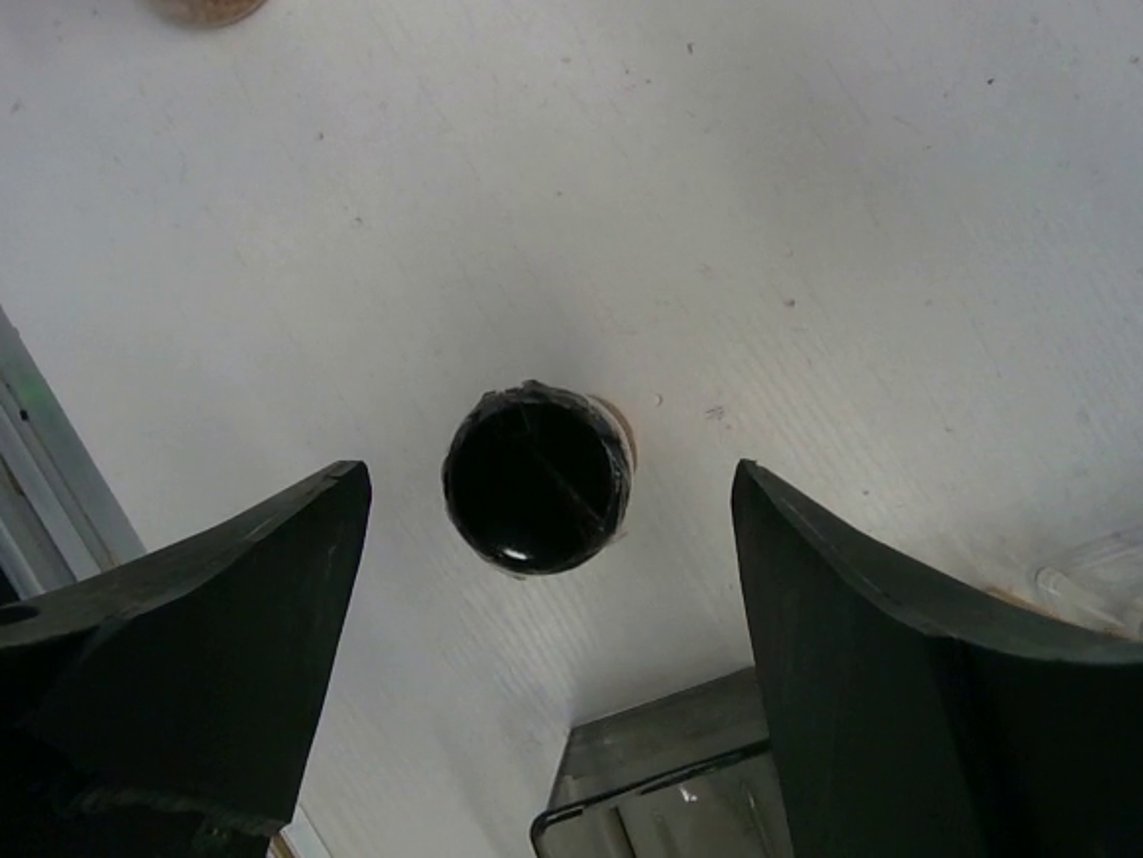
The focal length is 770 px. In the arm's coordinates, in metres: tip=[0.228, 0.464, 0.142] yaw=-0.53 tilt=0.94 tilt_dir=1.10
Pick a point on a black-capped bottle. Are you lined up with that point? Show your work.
Black-capped bottle: at (536, 489)
Spot straight below the gripper: (557, 479)
Offset right in the image ≈ -0.005 m
Offset up in the image ≈ -0.002 m
Image right, in the arm's axes = (cos(yaw), sin(yaw)) = (cos(-0.53), sin(-0.53)) = (0.863, -0.506)
Image up, in the arm's axes = (-sin(yaw), cos(yaw)) = (0.506, 0.863)
Move = offset right × image right + offset up × image up = -0.005 × (0.863, -0.506) + (-0.002) × (0.506, 0.863) = (-0.005, 0.001) m
Goal = tip + move = (0.228, 0.464) + (-0.005, 0.001) = (0.223, 0.465) m
Distance to move = √((-0.005)² + 0.001²) = 0.005 m
Lined up (within 0.02 m)? 0.005 < 0.02, so yes
